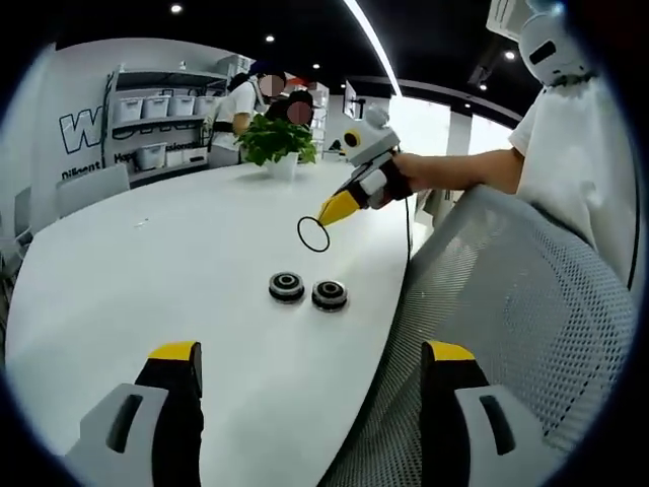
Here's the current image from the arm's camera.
point (228, 394) compared to point (209, 348), nearer: Point (228, 394)
viewer distance to point (352, 80): 418 cm
point (333, 174) z-depth: 122 cm
point (210, 95) distance from lens: 218 cm
point (316, 69) camera range: 380 cm
point (371, 86) z distance from camera: 437 cm
